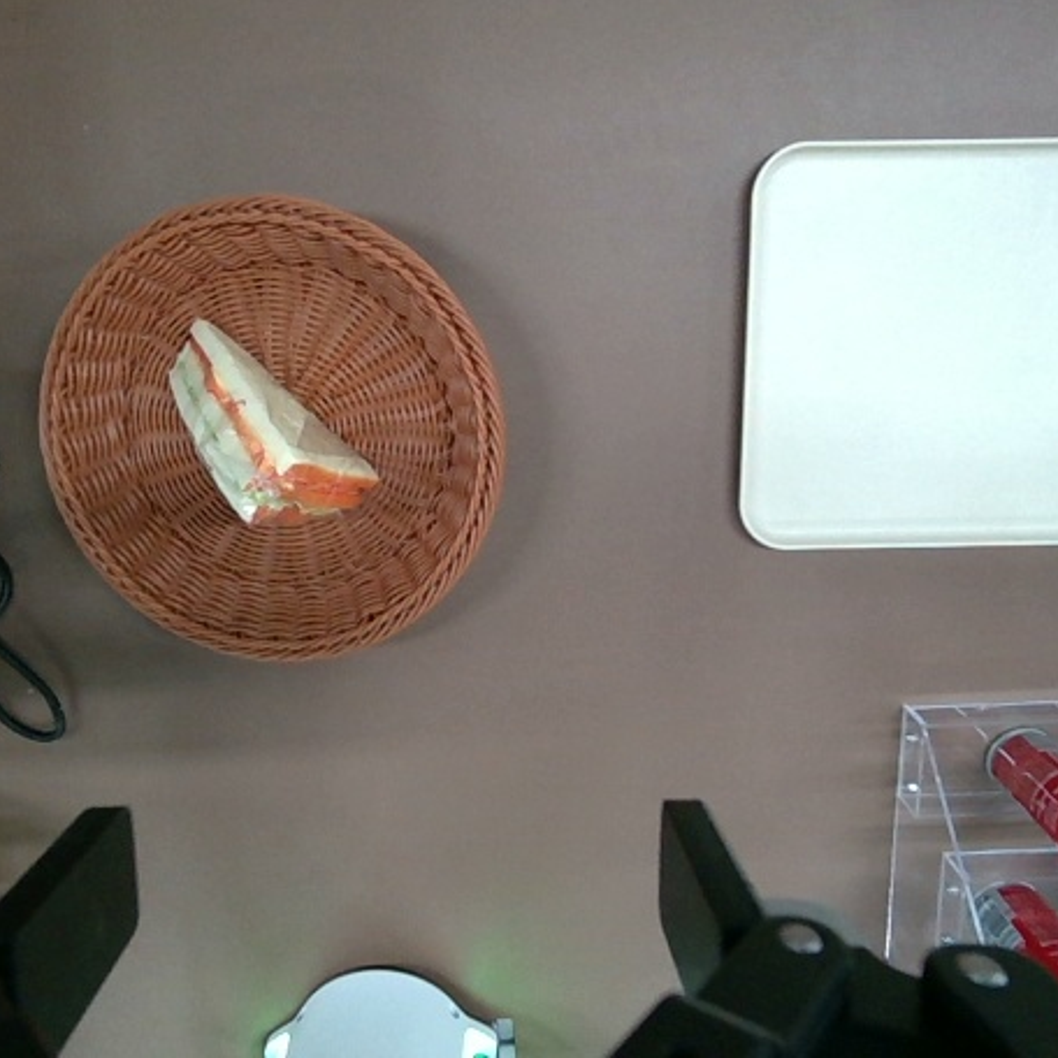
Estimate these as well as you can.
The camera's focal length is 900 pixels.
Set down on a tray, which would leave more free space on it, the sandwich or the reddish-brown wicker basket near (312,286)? The sandwich.
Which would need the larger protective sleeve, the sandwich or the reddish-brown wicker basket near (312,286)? The reddish-brown wicker basket.
